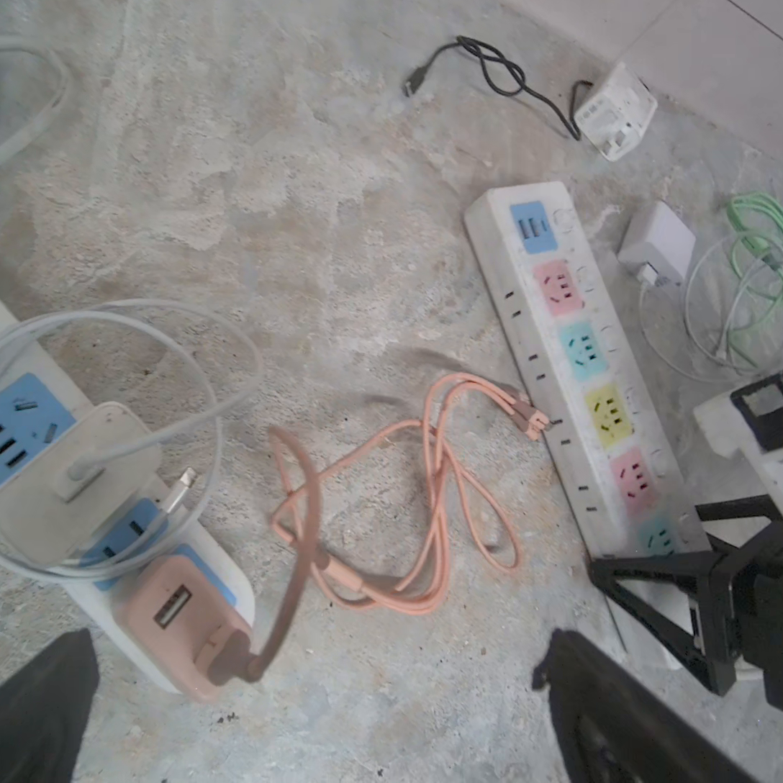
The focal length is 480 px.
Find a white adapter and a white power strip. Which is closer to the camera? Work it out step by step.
White adapter: at (614, 112), depth ≈ 41.0 cm
White power strip: at (576, 364), depth ≈ 32.0 cm
Depths: 32.0 < 41.0
Closer: white power strip
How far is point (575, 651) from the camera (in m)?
0.085
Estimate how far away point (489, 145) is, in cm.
38.1
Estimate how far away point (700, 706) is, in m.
0.330
